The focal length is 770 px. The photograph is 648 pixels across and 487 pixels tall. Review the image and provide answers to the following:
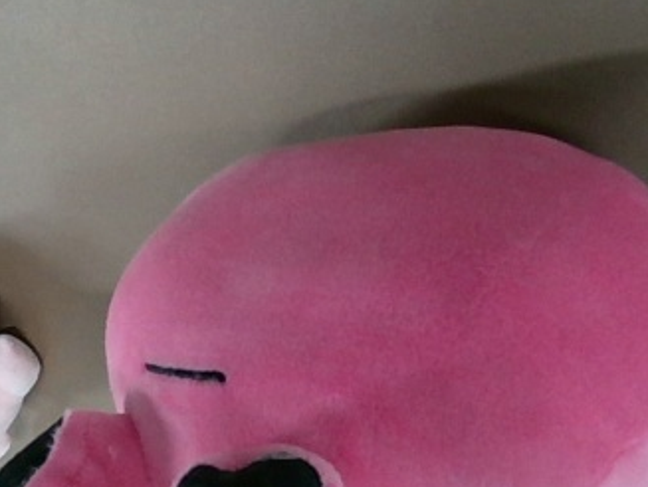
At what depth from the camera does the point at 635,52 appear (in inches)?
9.83

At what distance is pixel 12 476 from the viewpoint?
5.83 inches

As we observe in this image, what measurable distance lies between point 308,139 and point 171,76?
6.6 centimetres

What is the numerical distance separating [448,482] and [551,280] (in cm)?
5.0

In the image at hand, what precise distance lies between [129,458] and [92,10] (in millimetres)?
230

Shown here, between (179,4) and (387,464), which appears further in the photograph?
(179,4)

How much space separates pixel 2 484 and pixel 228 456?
0.158 feet

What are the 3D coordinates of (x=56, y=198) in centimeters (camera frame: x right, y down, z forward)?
(-13.9, -2.3, 39.5)

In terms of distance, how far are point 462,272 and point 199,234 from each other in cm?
6.5

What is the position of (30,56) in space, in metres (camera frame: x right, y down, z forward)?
(-0.135, -0.086, 0.357)

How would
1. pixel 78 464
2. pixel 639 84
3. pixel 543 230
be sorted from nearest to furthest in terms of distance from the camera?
pixel 78 464 → pixel 543 230 → pixel 639 84

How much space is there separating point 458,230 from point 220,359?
6.1 cm

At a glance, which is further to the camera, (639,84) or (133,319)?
(639,84)

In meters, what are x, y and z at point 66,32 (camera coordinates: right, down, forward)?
(-0.113, -0.092, 0.341)

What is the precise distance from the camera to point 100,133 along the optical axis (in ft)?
1.184

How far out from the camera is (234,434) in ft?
0.510

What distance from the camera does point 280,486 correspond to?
12.8cm

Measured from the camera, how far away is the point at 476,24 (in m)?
0.266

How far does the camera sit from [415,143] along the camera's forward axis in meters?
0.215

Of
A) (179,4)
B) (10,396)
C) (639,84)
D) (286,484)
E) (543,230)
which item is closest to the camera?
(286,484)

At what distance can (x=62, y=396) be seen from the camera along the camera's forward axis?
485 millimetres

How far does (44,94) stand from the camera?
14.34 inches

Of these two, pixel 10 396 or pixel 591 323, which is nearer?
pixel 591 323
